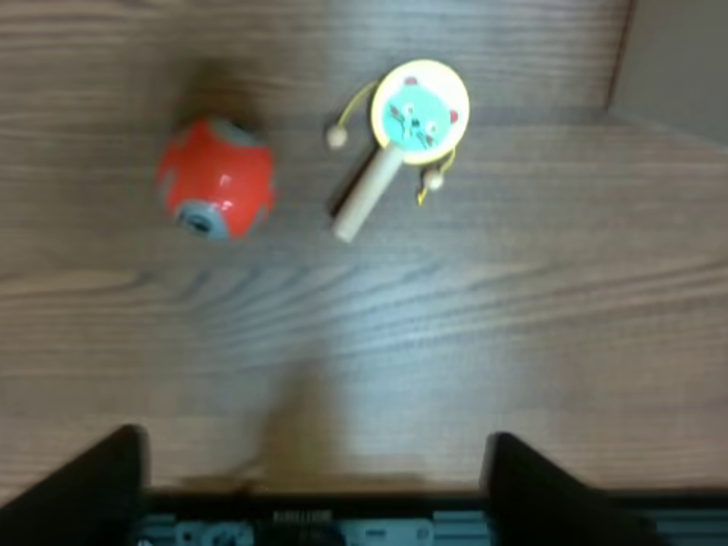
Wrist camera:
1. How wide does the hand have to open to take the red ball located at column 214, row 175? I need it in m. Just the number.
0.055
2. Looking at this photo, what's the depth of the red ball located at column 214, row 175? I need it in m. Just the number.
0.221
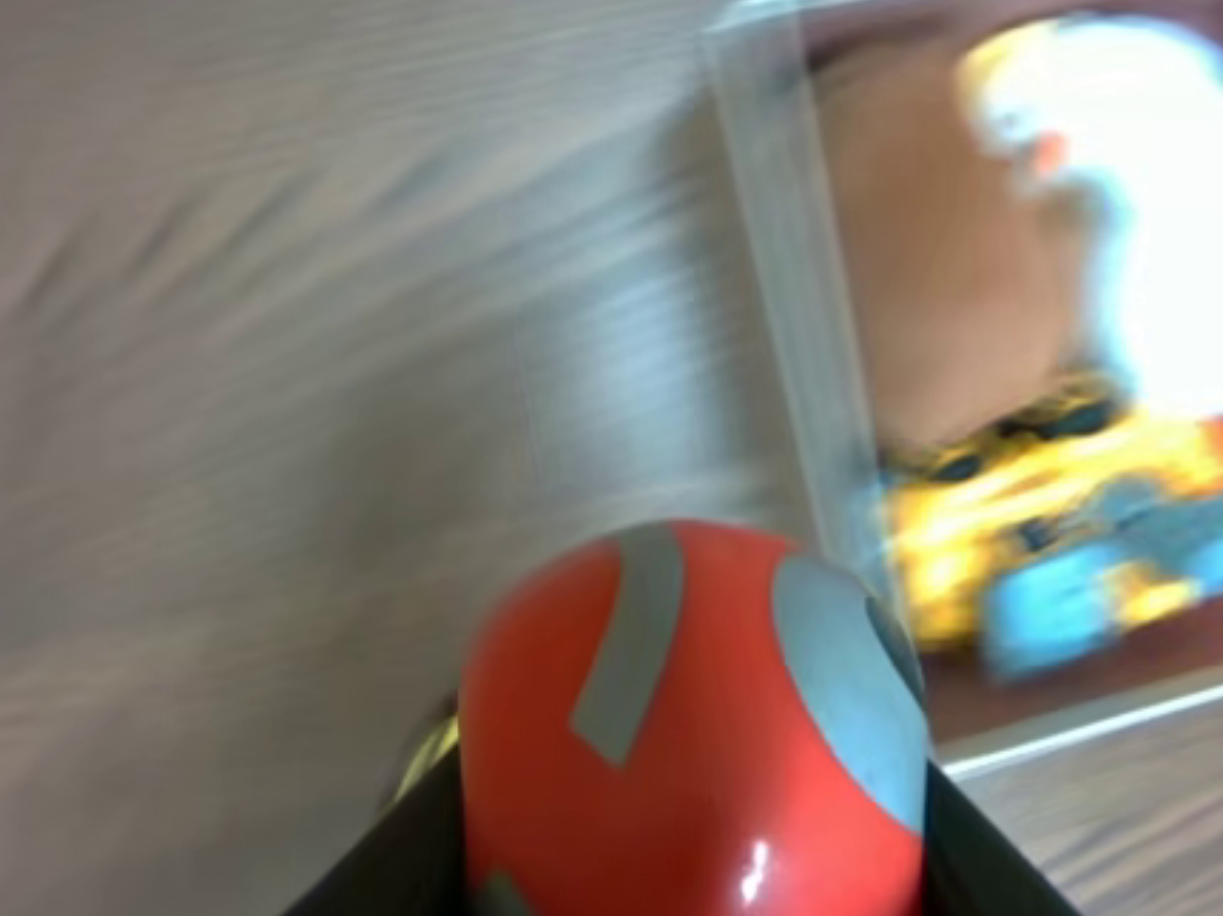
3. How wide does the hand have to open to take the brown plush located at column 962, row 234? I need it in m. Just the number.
0.062
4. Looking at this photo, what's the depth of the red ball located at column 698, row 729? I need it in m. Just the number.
0.069
